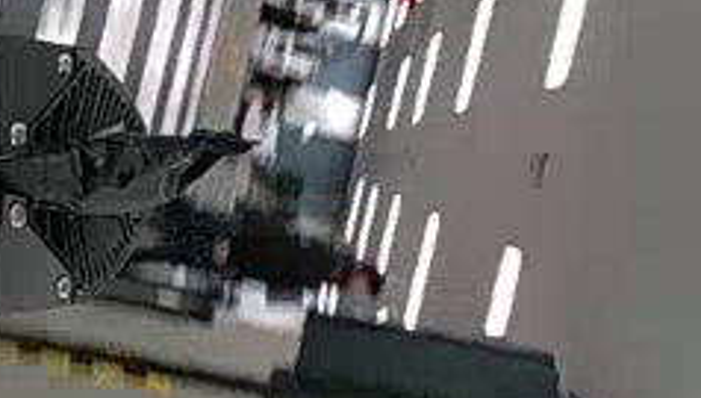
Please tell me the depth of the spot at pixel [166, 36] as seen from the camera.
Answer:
364.7 cm.
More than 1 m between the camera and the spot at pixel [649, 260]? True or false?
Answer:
True.
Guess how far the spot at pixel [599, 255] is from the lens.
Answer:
309.8 cm.
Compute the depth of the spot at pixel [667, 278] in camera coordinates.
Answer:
255.9 cm.
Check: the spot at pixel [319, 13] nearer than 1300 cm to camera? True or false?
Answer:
True.
